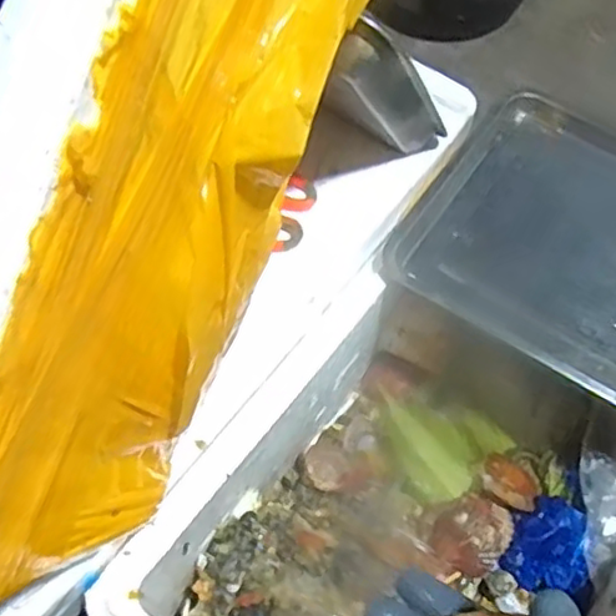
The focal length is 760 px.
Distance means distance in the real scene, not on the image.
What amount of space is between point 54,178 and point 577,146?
0.653 m

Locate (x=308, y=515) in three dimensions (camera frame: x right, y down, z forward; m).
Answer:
(0.001, 0.214, 0.756)

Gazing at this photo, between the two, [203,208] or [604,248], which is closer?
[203,208]

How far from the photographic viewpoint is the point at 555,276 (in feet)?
2.465

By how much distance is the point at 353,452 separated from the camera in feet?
2.660

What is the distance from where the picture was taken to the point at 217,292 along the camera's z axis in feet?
1.540

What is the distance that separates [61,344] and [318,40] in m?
0.202

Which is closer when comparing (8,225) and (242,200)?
(8,225)

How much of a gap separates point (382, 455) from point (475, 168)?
0.325 meters

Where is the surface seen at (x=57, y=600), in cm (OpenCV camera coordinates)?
(-19.4, 22.7, 56.1)

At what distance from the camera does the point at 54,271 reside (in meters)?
0.326

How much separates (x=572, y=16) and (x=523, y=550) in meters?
0.988

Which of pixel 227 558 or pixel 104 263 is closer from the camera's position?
pixel 104 263

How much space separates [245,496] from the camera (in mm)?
718

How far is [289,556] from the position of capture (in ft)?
2.264

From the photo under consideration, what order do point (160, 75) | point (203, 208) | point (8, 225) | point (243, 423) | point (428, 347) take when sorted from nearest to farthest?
point (8, 225) < point (160, 75) < point (203, 208) < point (243, 423) < point (428, 347)

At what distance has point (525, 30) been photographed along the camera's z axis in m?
1.308

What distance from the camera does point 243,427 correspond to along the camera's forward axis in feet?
2.169

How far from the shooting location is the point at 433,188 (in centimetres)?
79.0

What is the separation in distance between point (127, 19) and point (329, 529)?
54.4 cm

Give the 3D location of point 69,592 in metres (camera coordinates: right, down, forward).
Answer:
(-0.186, 0.223, 0.567)

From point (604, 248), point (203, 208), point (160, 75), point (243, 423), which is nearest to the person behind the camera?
point (160, 75)

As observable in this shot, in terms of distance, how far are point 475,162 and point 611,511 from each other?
377mm
